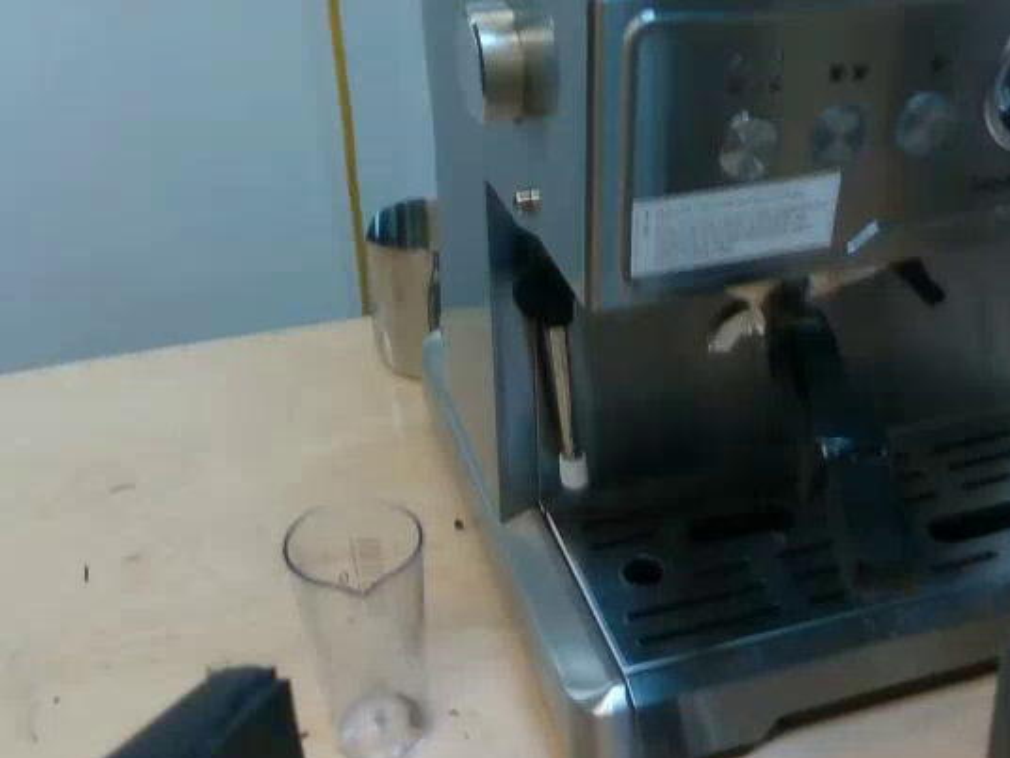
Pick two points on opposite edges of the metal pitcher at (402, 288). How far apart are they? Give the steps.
Physical size ≈ 10.6 cm
Edges: (398, 201), (407, 377)
Apparent size = √((407 - 398)² + (377 - 201)²) = 176 px
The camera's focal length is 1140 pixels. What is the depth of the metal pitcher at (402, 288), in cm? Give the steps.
Distance = focal length × physical size / apparent size = 1140 × 10.6 / 176 = 68.7 cm
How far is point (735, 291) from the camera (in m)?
0.413
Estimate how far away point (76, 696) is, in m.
0.510
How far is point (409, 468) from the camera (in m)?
0.642
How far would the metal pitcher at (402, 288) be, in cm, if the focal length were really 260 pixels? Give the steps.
Distance = focal length × physical size / apparent size = 260 × 10.6 / 176 = 15.7 cm
